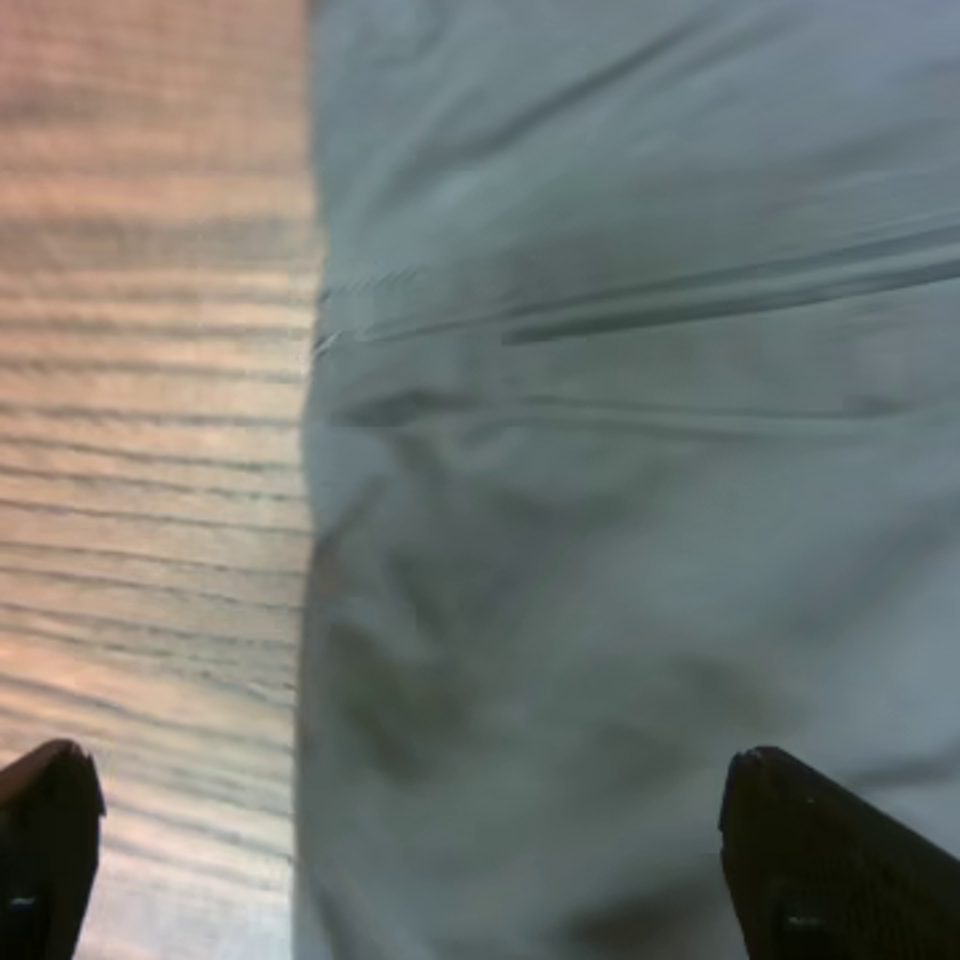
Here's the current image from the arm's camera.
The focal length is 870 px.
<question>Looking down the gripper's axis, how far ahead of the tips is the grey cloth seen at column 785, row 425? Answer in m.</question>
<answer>Approximately 0.098 m</answer>
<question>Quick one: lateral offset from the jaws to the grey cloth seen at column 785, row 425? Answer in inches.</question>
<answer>Right 3.1 in</answer>
